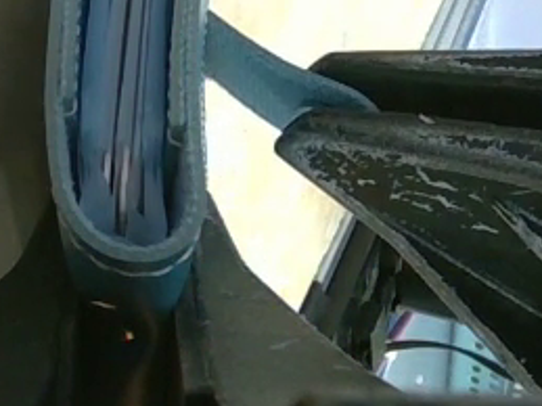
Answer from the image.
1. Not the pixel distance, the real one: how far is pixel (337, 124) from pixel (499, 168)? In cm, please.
2.7 cm
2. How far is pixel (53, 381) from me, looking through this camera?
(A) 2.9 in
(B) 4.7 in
A
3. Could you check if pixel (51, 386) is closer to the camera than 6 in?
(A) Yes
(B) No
A
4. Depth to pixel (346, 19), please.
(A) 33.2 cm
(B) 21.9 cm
A
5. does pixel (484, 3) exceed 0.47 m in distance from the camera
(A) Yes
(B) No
A
